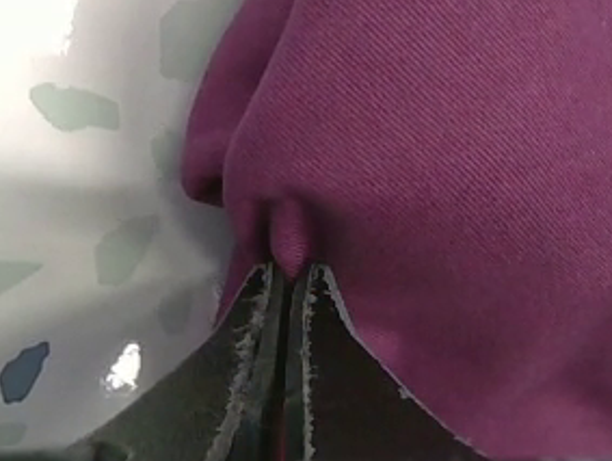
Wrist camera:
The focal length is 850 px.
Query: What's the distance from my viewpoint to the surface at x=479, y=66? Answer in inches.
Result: 5.7 in
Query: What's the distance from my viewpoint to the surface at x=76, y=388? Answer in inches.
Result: 6.1 in
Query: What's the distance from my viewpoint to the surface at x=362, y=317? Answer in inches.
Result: 6.5 in
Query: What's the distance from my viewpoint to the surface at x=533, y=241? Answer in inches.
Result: 6.2 in
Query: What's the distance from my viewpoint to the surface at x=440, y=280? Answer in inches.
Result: 6.2 in
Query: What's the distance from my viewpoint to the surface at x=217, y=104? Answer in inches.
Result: 6.1 in
